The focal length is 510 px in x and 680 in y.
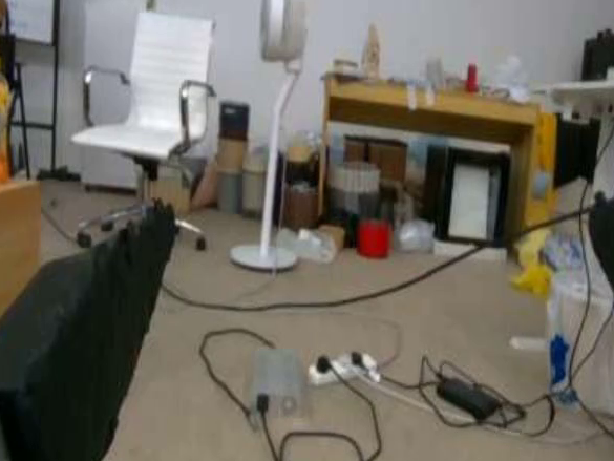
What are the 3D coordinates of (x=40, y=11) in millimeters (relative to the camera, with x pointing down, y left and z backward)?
(-1192, 1911, -3813)

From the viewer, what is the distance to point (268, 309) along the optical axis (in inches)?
77.82

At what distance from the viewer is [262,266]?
238.1 cm

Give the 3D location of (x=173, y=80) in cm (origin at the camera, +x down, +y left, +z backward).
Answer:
(-59.5, 68.9, -273.4)

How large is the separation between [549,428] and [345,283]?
1.179 m

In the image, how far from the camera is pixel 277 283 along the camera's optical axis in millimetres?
2288

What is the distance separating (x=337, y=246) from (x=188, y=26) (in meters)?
1.205

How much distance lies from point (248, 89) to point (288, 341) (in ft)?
8.750

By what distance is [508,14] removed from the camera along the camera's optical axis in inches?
164.02

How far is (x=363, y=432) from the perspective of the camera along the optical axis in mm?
1244

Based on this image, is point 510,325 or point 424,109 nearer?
point 510,325

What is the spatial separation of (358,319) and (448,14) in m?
2.886

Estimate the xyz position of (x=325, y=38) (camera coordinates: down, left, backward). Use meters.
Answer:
(-1.167, -0.168, -4.102)

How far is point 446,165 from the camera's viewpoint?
10.605 feet

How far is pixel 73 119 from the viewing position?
13.241 ft

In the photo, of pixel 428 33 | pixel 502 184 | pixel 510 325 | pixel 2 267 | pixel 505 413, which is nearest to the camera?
pixel 2 267

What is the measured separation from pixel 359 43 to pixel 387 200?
122.3cm

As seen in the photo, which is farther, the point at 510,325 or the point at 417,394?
the point at 510,325

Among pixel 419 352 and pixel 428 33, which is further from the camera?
pixel 428 33

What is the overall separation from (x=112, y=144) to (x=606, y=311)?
2022 mm

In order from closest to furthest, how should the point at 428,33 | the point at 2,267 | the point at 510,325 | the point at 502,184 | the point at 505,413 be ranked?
the point at 2,267, the point at 505,413, the point at 510,325, the point at 502,184, the point at 428,33

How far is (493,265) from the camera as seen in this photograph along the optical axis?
2.999 meters

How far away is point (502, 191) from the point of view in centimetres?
327.3
